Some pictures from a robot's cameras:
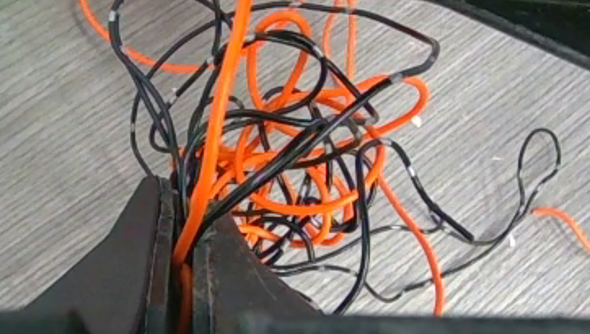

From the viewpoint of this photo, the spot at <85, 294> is 8.6 cm away.
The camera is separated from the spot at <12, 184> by 23.4 cm.
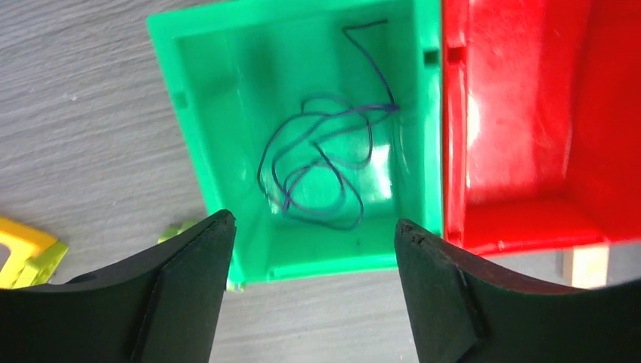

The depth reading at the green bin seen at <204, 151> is 15.6 cm.
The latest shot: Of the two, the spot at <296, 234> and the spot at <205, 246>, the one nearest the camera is the spot at <205, 246>.
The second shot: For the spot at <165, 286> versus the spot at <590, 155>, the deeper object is the spot at <590, 155>.
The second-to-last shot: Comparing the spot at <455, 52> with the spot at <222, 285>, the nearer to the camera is the spot at <222, 285>.
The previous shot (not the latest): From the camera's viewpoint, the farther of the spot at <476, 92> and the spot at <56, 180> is the spot at <476, 92>.
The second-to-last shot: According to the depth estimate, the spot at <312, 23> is 27.4 cm from the camera.
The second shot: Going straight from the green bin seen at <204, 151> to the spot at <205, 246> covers 6.2 cm.
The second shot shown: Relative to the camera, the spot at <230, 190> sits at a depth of 18.0 cm.
